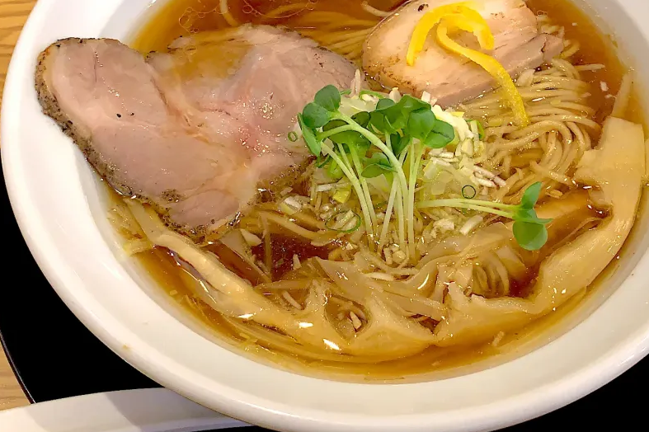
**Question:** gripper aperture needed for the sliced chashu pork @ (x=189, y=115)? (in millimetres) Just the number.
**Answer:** 59

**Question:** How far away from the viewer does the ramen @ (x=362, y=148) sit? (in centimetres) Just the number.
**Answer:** 21.6

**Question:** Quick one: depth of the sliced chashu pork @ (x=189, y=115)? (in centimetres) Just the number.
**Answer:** 23.4

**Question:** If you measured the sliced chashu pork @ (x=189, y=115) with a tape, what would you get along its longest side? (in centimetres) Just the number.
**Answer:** 8.9

